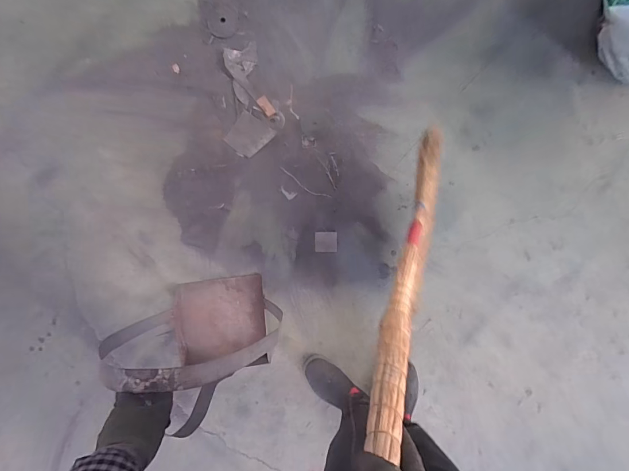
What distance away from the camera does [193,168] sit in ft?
3.20

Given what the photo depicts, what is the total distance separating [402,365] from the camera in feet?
1.53

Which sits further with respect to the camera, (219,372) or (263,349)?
(263,349)

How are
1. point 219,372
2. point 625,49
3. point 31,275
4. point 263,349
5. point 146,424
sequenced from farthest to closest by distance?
point 31,275 → point 625,49 → point 263,349 → point 219,372 → point 146,424

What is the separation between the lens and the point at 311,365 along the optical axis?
958 millimetres

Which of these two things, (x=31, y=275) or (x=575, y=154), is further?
(x=575, y=154)

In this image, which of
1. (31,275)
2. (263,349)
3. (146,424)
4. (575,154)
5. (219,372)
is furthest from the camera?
(575,154)

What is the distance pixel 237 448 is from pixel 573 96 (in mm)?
1442

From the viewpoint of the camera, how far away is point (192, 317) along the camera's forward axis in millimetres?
975

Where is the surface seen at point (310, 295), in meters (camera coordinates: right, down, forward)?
(-0.015, 0.184, 1.013)

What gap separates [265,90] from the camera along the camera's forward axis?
988 millimetres

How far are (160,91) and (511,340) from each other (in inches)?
50.40

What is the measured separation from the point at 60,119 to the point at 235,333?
32.21 inches

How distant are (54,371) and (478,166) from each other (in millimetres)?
1407

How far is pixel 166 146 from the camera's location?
3.172ft

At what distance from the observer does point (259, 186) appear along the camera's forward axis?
99.9cm

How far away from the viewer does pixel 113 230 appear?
96.8 cm

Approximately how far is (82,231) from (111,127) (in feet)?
1.05

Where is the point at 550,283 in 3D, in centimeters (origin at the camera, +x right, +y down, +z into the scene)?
(69.9, 14.6, 104.8)

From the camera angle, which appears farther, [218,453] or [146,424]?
[218,453]

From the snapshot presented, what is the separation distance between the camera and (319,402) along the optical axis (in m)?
1.00

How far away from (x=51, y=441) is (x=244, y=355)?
90.3cm

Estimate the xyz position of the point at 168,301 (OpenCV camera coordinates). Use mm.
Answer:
(-437, 195, 962)
